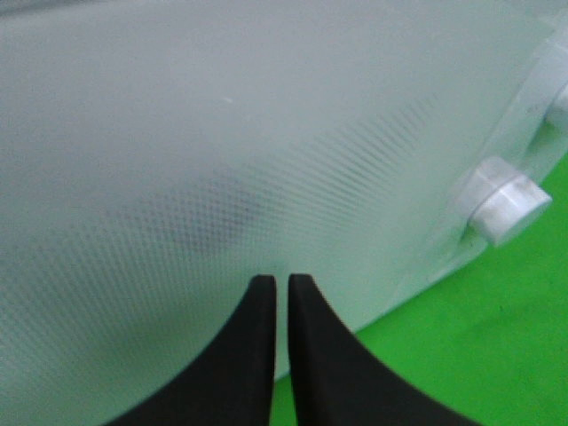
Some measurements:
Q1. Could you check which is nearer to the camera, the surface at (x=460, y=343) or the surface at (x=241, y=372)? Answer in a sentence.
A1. Looking at the surface at (x=460, y=343) and the surface at (x=241, y=372), the camera sits closer to the surface at (x=241, y=372).

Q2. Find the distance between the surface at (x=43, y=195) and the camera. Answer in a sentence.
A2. The camera sees the surface at (x=43, y=195) at a depth of 3.4 inches.

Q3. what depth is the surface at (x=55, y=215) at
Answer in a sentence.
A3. The camera sees the surface at (x=55, y=215) at a depth of 3.5 inches.

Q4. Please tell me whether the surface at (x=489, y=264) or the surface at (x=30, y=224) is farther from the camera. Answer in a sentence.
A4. In terms of distance to the camera, between the surface at (x=489, y=264) and the surface at (x=30, y=224) the larger belongs to the surface at (x=489, y=264).

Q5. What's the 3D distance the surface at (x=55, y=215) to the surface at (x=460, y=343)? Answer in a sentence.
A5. In the real scene, the surface at (x=55, y=215) and the surface at (x=460, y=343) are separated by 11.2 inches, point to point.

